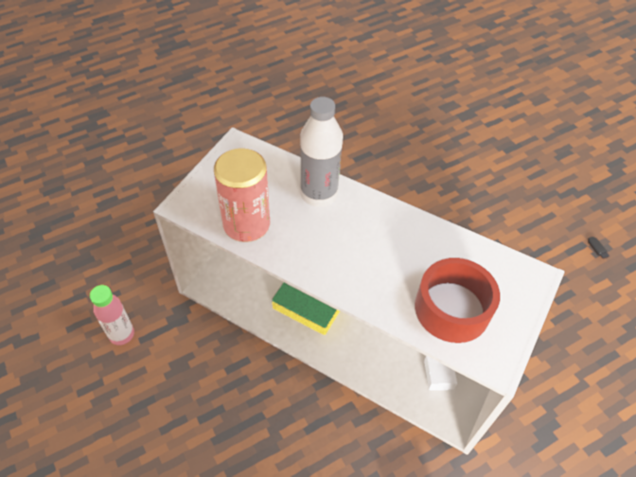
Checking the bottle at (320, 154) against the sponge at (304, 309), the farther from the camera turns out to be the sponge.
In camera coordinates, the point at (425, 239) has a depth of 822 mm.
The point at (99, 314) has a depth from the camera of 884 mm.
The 3D distance between the point at (306, 322) and the point at (403, 359) comes to 165 mm.
